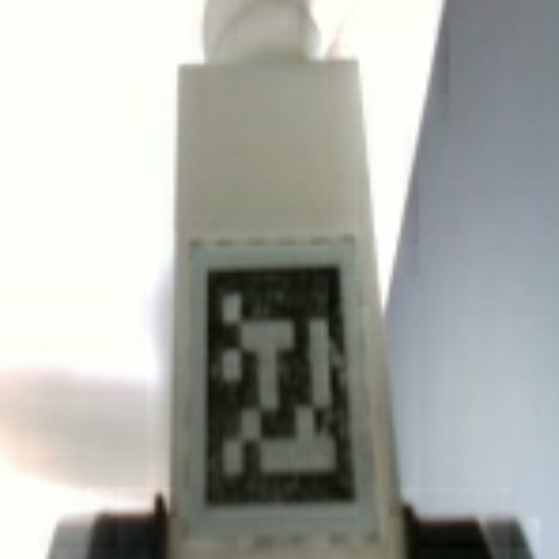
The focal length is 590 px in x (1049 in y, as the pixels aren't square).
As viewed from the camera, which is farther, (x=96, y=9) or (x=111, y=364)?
(x=111, y=364)

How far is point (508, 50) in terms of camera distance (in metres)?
0.22

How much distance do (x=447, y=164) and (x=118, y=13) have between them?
12.8cm

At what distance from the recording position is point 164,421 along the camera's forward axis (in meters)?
0.26

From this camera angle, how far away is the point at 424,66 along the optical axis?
193mm

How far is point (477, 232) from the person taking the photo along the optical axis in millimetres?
246

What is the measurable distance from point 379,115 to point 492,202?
0.07m

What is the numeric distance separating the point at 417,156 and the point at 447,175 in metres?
0.01

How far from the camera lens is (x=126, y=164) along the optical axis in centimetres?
21.9

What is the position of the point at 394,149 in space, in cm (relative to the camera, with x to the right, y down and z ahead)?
(3.8, -2.4, 19.9)

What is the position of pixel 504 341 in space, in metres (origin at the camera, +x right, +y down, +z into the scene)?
(0.096, 0.015, 0.263)

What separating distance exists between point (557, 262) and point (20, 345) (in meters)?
0.22

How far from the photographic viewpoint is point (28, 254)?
226 mm

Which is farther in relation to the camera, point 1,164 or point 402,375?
point 402,375

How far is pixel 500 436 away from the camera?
0.28 m

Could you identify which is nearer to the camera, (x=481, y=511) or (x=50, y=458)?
(x=50, y=458)

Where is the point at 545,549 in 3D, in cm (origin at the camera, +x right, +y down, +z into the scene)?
(13.0, 7.4, 30.4)

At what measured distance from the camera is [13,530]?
0.761ft

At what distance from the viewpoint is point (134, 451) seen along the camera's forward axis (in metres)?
0.25

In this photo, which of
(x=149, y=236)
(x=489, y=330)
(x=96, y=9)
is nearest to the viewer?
(x=96, y=9)

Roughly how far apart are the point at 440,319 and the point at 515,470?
6.5 centimetres

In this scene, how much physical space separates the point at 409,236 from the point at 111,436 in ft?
0.43

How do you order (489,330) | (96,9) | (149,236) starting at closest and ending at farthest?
1. (96,9)
2. (149,236)
3. (489,330)
